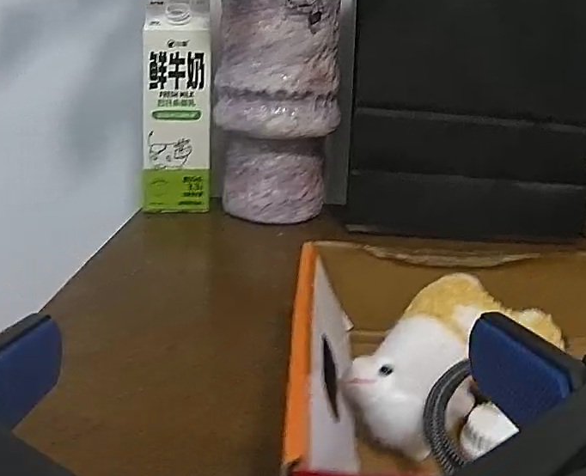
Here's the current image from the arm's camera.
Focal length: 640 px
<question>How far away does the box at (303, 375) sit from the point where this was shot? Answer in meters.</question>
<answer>0.264 meters.</answer>
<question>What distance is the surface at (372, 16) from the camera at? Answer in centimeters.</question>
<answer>60.0 centimeters.</answer>
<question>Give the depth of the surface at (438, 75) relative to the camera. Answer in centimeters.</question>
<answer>61.1 centimeters.</answer>
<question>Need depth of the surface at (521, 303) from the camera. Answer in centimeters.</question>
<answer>42.6 centimeters.</answer>
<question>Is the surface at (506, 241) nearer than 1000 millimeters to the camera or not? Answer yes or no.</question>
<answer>Yes.</answer>
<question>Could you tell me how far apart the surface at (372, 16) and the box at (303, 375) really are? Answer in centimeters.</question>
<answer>43.9 centimeters.</answer>
